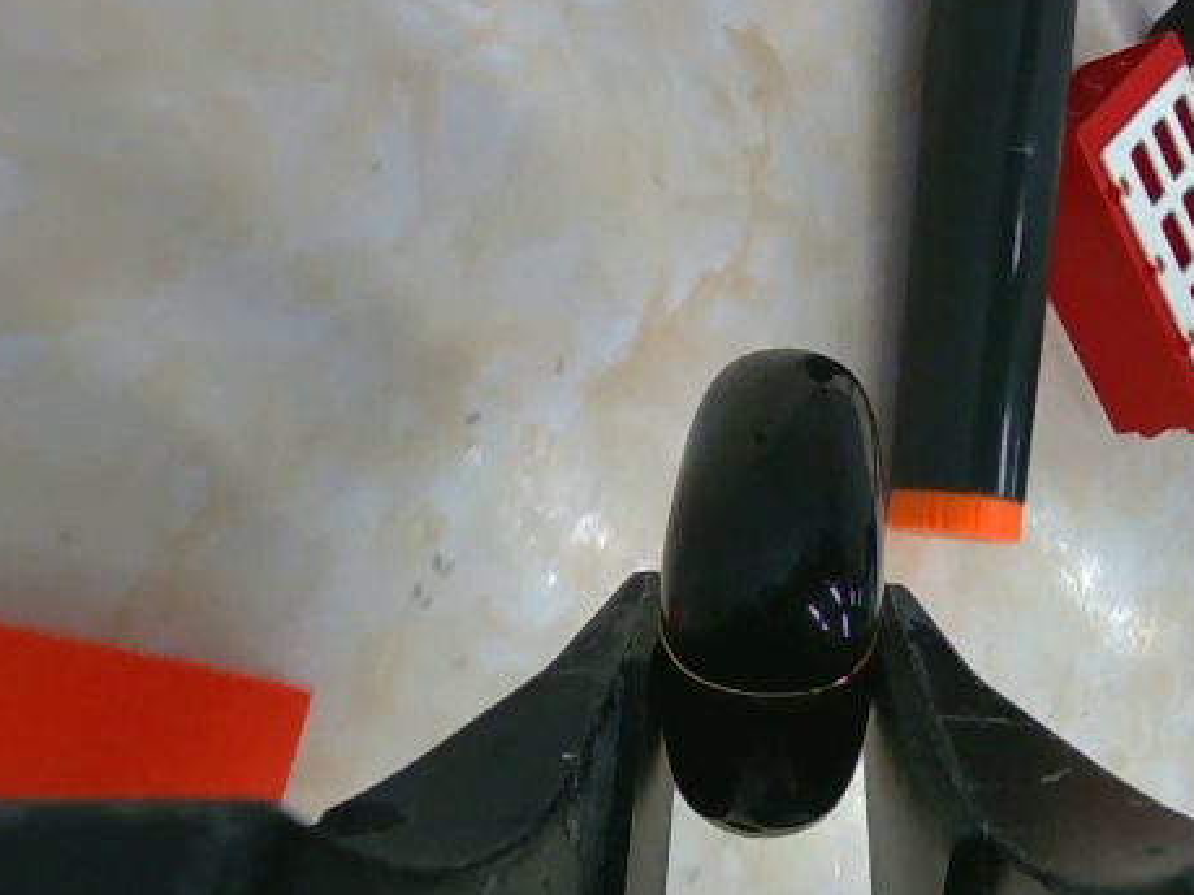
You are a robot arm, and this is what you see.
Given the red block at (68, 719) and the black earbud, the farther one from the lens is the red block.
The actual length of the black earbud is close to 5.5 centimetres.
The width across the black earbud works out to 2.3 centimetres.
